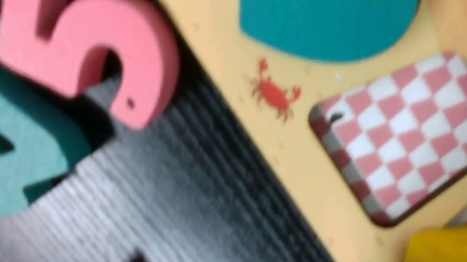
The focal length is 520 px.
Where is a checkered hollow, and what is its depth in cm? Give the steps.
Pixel: (406, 132)
Opposite edges: (378, 79), (446, 183)
Span in pixels = √((446 − 378)² + (183 − 79)²) = 124 px
Physical span ≈ 2.9 cm
Depth = focal length × physical span ÷ span in pixels = 520 × 2.9 ÷ 124 = 12.2 cm
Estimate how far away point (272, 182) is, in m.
0.128
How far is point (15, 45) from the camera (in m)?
0.113
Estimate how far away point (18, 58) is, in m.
0.114
